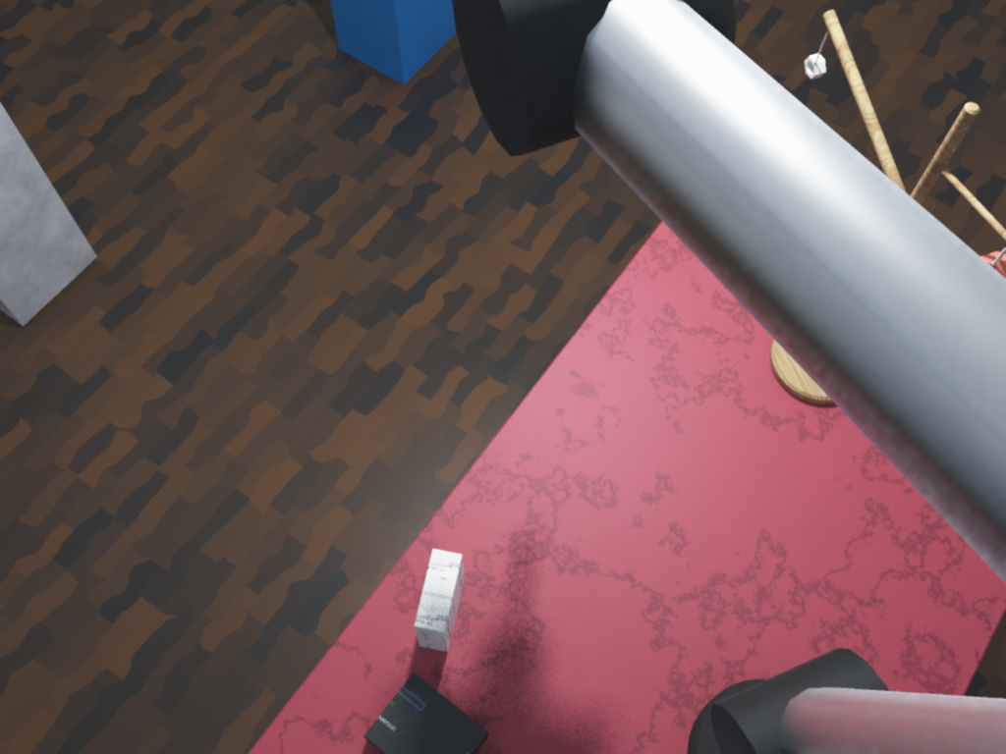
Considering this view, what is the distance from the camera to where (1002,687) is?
161.4 centimetres

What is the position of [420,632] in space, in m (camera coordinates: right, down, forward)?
(-0.075, 0.235, 0.929)

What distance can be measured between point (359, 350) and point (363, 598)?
0.467 metres

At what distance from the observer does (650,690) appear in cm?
96.9

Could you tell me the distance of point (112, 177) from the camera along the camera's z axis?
205.3 cm

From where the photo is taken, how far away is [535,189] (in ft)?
6.720

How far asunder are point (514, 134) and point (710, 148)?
5.03 inches

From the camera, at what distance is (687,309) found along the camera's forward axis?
116.0 cm

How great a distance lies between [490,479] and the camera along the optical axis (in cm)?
106.5

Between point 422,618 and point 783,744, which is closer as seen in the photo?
point 783,744

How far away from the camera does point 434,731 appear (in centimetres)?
92.5

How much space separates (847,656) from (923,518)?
308 mm

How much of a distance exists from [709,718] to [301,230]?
1364mm

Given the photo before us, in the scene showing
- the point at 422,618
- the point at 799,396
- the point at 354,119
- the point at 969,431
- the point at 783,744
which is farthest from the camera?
the point at 354,119

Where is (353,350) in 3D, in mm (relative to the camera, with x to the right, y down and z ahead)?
(-278, -50, 1879)

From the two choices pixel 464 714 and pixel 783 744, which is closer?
pixel 783 744

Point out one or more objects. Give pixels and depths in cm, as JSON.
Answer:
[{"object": "box", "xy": [439, 600], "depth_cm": 92.1}]

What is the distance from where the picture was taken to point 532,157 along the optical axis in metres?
2.085
